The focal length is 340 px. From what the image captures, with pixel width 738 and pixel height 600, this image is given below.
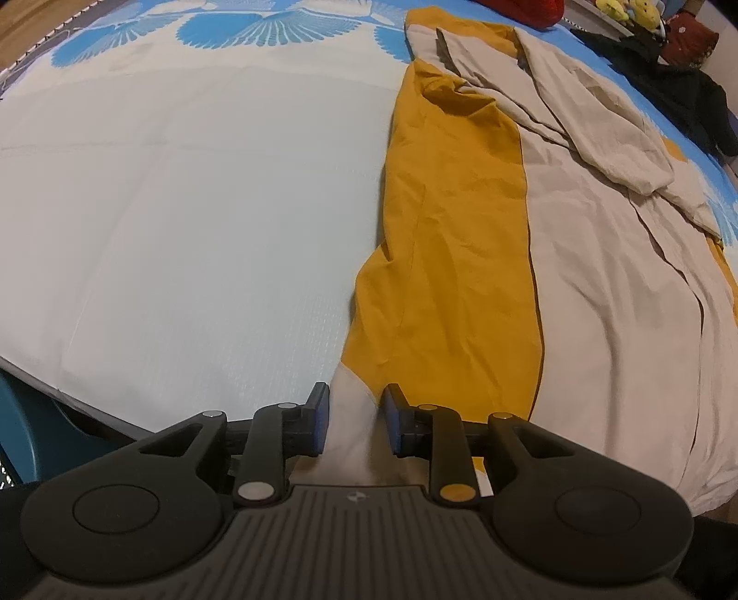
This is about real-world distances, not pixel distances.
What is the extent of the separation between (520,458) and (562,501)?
18mm

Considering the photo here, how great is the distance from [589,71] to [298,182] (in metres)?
0.511

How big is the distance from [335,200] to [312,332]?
81mm

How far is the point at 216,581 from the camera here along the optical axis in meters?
0.035

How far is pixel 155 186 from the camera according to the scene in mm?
182

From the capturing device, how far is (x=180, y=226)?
17.2 cm

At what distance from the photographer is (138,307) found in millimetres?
152

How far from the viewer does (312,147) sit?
208 millimetres

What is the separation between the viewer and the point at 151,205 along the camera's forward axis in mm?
176

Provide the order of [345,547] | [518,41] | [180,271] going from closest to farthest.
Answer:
[345,547], [180,271], [518,41]

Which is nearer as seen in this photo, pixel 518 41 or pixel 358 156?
pixel 358 156

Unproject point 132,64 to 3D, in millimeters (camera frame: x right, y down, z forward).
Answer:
(-268, -285, 251)

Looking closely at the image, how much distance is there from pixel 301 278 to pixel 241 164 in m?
0.095

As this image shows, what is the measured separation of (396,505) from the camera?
2.22 inches

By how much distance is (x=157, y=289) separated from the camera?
15.6 centimetres

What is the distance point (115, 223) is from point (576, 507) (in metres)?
0.249

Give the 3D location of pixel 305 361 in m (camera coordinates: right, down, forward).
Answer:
(-0.026, 0.025, 0.155)

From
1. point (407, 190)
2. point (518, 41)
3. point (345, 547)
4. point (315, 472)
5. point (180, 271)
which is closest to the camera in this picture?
point (345, 547)

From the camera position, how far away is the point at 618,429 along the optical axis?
0.504 ft

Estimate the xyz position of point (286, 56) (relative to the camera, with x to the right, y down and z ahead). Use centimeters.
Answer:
(-7.6, -25.6, 27.0)

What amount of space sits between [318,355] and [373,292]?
0.042 meters

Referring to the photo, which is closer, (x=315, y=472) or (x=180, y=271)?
(x=315, y=472)

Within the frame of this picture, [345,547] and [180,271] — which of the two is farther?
[180,271]
